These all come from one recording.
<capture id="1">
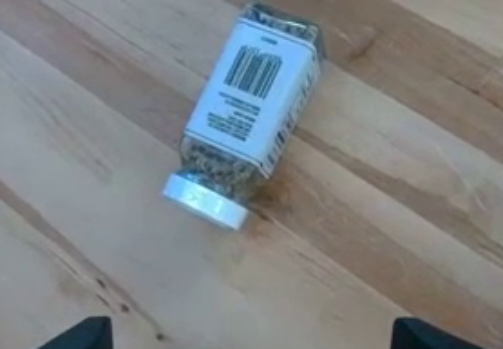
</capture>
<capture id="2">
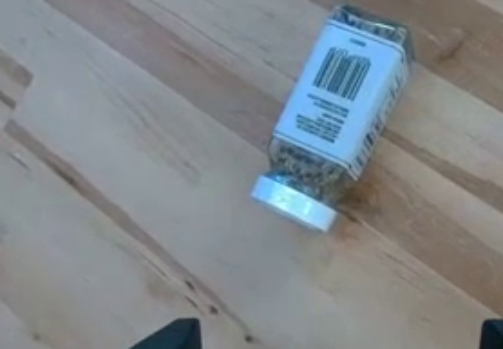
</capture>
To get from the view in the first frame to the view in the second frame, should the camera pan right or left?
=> left
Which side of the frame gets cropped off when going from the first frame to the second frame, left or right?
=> right
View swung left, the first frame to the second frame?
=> yes
